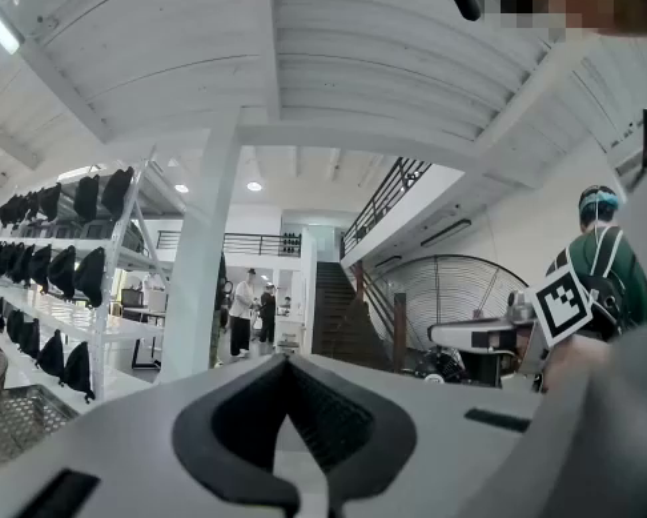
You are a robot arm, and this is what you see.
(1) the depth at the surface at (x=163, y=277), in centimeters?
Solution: About 94cm
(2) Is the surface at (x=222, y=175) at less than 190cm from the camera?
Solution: Yes
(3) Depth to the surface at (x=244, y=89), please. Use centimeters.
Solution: About 121cm
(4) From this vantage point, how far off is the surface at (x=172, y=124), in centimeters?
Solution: About 125cm
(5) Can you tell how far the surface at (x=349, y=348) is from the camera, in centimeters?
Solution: About 335cm
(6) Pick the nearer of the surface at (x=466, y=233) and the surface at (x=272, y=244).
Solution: The surface at (x=466, y=233)
